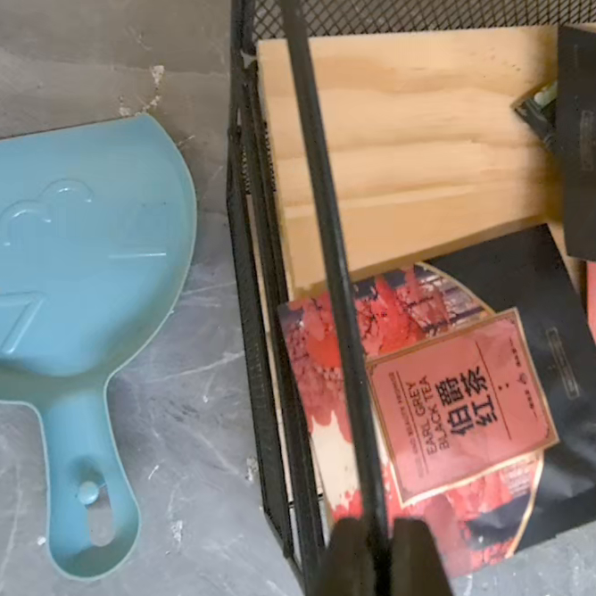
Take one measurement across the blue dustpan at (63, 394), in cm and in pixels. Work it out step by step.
Real size ≈ 20.4 cm
Endpoints: (19, 138), (95, 576)
Apparent size = √((95 - 19)² + (576 - 138)²) = 445 px
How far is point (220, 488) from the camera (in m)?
0.301
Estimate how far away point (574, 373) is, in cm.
17.5
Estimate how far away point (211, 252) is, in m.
0.327
